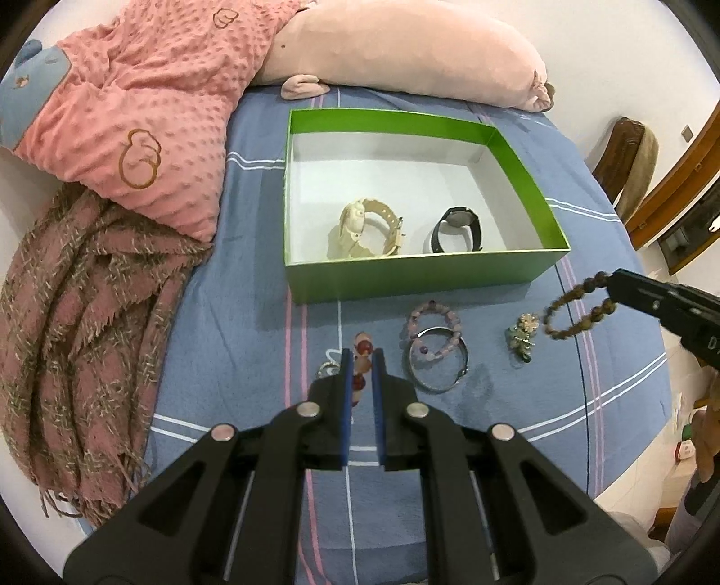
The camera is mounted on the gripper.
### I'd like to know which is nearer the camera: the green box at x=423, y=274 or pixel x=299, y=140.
I'd say the green box at x=423, y=274.

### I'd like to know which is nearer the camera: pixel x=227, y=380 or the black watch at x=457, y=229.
I'd say pixel x=227, y=380.

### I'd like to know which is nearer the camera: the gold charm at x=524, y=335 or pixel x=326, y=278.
I'd say pixel x=326, y=278.

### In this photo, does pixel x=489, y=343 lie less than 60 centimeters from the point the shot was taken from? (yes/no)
yes

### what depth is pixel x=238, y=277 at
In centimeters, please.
I'd estimate 24.5 centimeters.

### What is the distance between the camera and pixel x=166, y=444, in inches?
It's roughly 6.7 inches from the lens.

